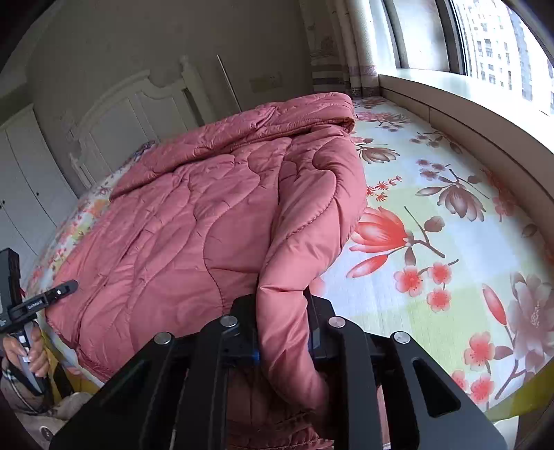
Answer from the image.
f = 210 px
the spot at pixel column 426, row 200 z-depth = 148 millimetres
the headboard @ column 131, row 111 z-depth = 984 millimetres
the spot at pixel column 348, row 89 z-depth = 554 millimetres
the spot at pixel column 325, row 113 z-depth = 254 millimetres
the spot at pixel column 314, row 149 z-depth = 197 millimetres
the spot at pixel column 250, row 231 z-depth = 155 millimetres
